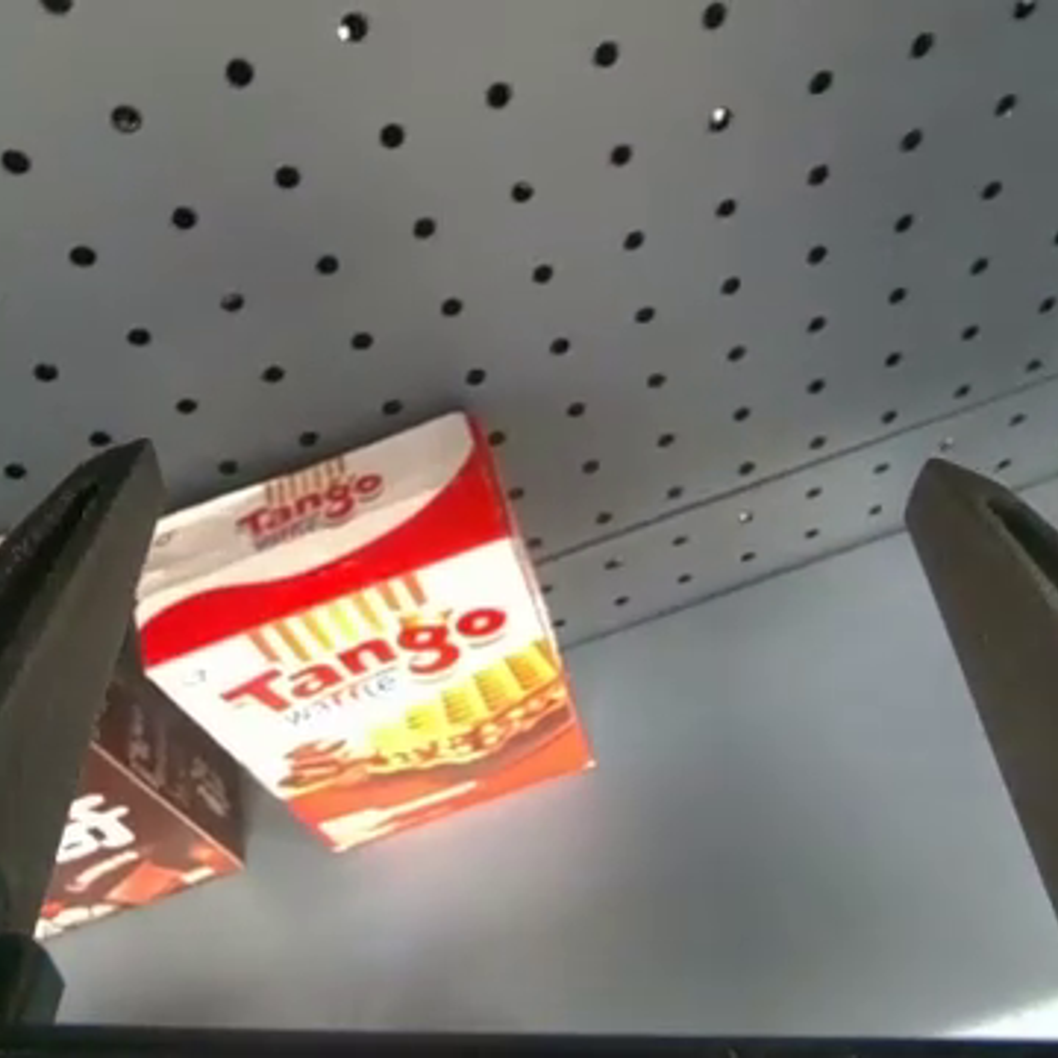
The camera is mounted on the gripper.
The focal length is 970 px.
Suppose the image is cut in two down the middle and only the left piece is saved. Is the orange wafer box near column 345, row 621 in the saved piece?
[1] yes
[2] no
1
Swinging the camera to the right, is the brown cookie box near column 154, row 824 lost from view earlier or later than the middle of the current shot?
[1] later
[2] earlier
2
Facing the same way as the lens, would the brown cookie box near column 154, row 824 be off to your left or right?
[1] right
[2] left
2
